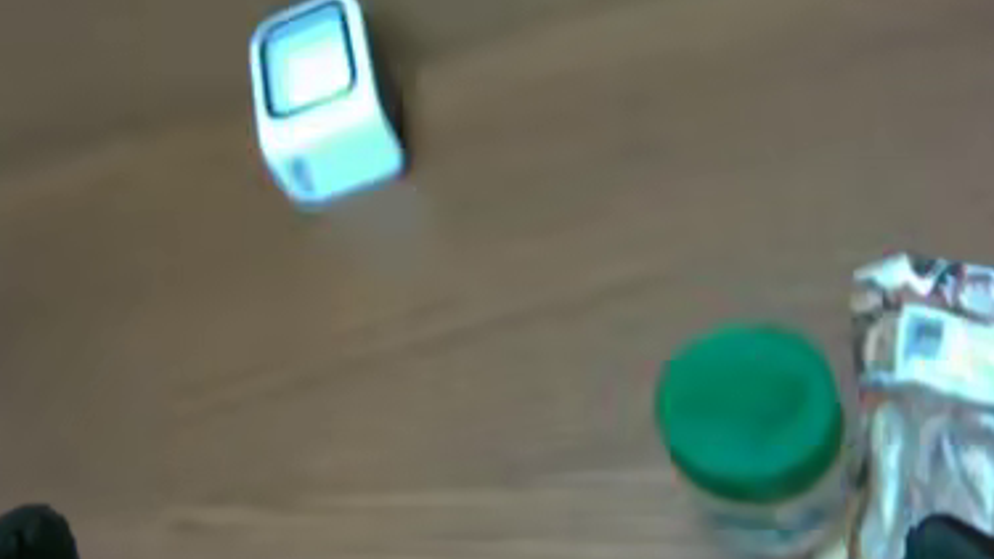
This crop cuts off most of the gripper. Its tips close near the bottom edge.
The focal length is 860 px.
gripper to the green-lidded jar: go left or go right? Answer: right
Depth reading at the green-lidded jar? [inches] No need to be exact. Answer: 12 inches
